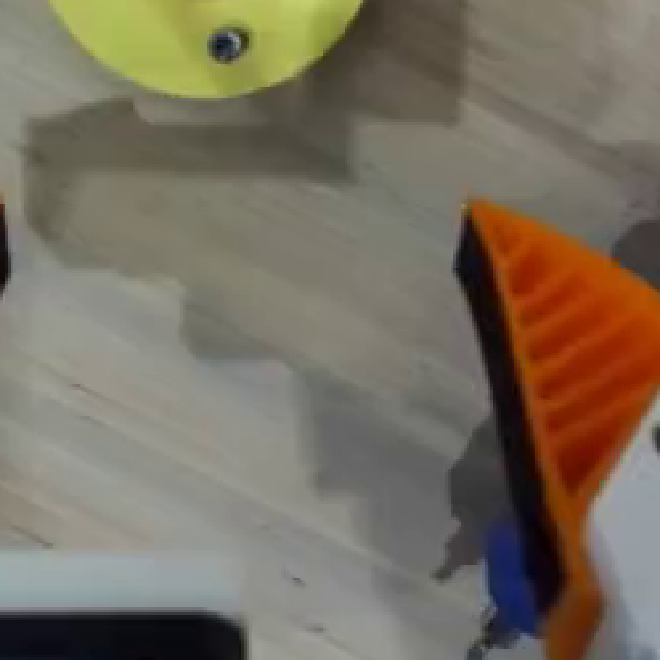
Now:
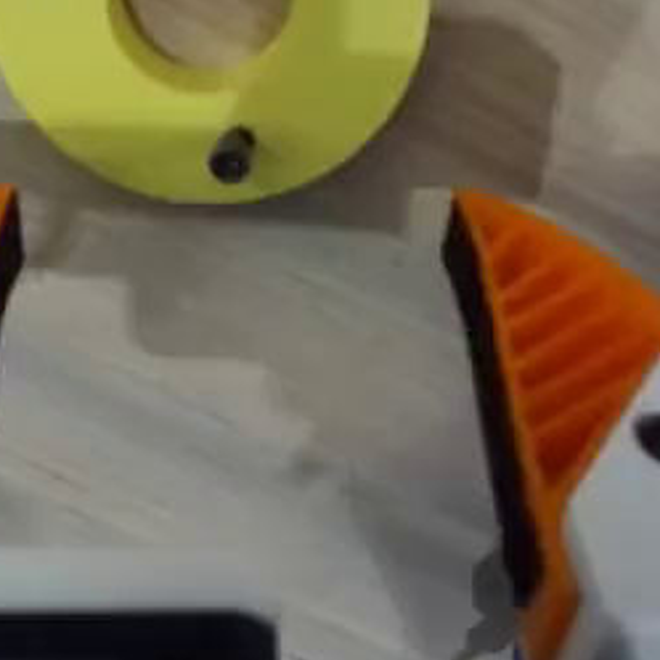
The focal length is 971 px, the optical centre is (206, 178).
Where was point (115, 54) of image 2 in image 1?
out of view
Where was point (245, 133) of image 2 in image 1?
[239, 33]
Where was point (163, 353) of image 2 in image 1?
[170, 258]
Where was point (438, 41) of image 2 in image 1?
out of view
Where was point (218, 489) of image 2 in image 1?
[218, 393]
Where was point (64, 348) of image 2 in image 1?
[86, 254]
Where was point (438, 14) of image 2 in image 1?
out of view
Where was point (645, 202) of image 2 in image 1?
[572, 106]
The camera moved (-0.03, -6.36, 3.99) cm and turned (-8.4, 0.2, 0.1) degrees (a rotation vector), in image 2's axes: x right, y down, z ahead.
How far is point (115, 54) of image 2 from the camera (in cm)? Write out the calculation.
Same point in image 1: out of view, so can't triangulate
Estimated depth ≈ 19.7 cm
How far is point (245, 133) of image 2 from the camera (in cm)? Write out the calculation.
Same point in image 1: (239, 33)
Lens distortion: small
Corrected for the turn = (239, 33) rotated by (8.4, -0.2, -0.1) degrees = (236, -117)
Parallax in y = -117 − 133 = -250 px
Pixels from centre = -117 − 178 = -295 px
Depth = (focal length × move down − pixels from centre × move ahead) / parallax = (971 × (-6.36) − (-295) × 3.99) / (-250) = (-6175.56 − (-1177.05)) / (-250) = -4998.51 / (-250) = 20.0 cm
